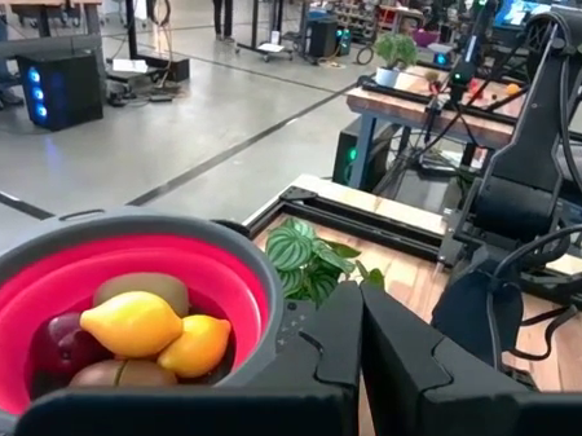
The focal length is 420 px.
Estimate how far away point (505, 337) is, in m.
0.309
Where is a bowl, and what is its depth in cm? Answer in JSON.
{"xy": [36, 283], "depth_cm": 29.7}
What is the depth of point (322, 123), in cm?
399.6
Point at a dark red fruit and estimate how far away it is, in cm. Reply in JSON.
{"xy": [67, 349], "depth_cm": 27.3}
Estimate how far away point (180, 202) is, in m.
2.438
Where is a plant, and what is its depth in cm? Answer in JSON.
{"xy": [395, 47], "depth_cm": 180.3}
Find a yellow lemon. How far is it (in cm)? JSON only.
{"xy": [192, 356], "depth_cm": 28.9}
